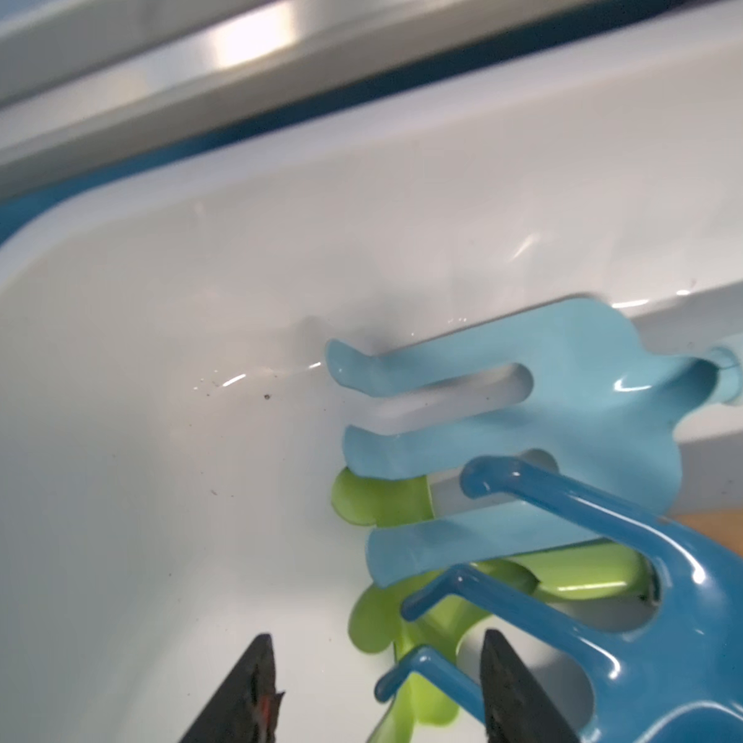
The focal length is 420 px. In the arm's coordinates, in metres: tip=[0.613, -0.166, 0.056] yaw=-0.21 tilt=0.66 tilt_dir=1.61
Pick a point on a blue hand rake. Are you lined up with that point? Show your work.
Blue hand rake: pixel (690, 642)
Where the gripper would land if lowered vertically: (398, 585)
Offset right in the picture ≈ 0.069 m
Offset up in the picture ≈ -0.004 m
Picture right, in the arm's axes = (cos(yaw), sin(yaw)) = (cos(-0.21), sin(-0.21)) = (0.978, -0.208)
Picture up, in the arm's axes = (-sin(yaw), cos(yaw)) = (0.208, 0.978)
Move = offset right × picture right + offset up × picture up = 0.069 × (0.978, -0.208) + (-0.004) × (0.208, 0.978) = (0.067, -0.018) m
New position = tip + move = (0.613, -0.166) + (0.067, -0.018) = (0.680, -0.184) m
Length of the move = √(0.067² + (-0.018)²) = 0.069 m
Lined up (within 0.02 m)? 0.069 ≥ 0.02, so no
